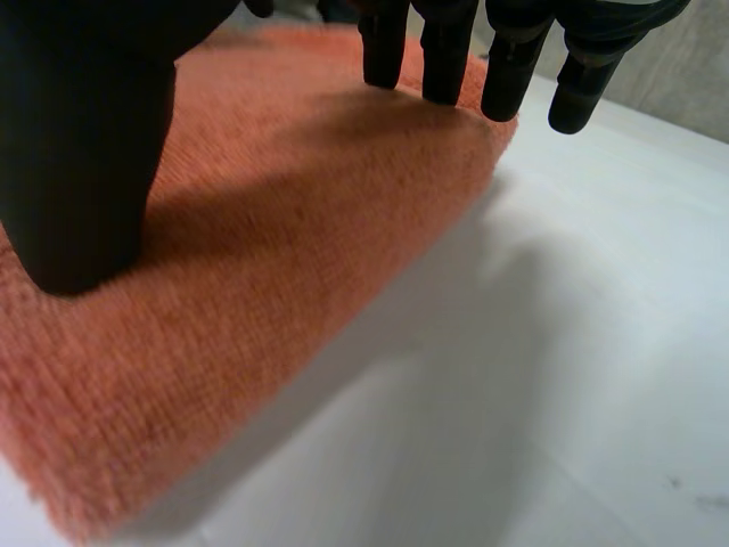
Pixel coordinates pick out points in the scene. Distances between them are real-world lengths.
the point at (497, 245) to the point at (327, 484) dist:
5.2 in.
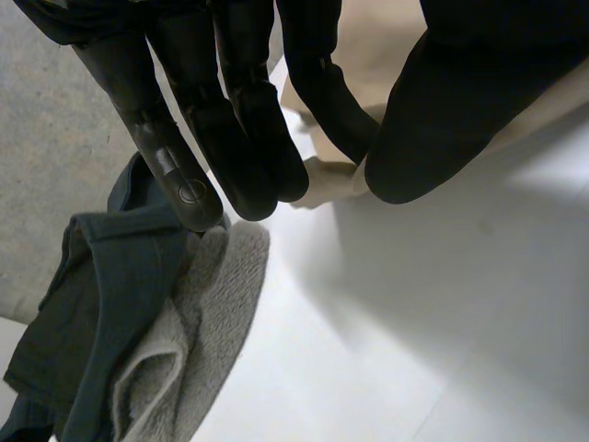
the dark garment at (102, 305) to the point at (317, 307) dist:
4.7 in.
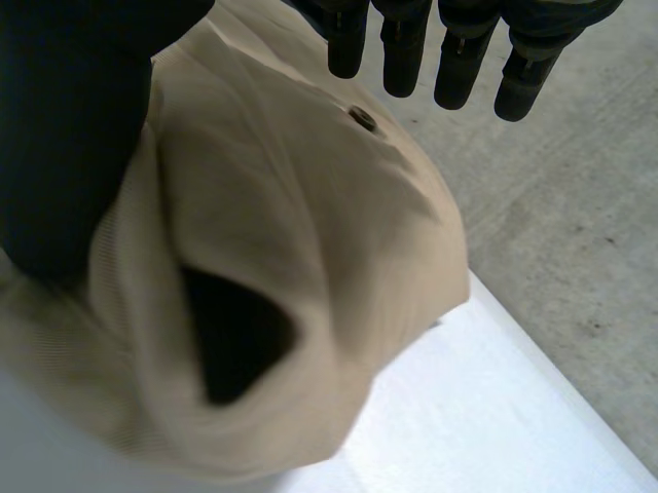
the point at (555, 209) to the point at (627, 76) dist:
7.9 in.
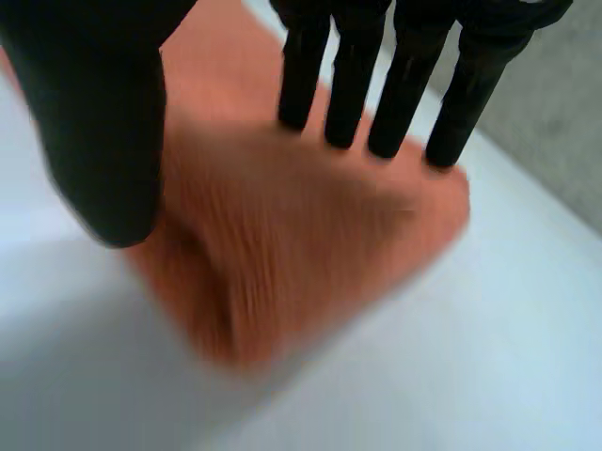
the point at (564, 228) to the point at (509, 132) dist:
7.8 in.
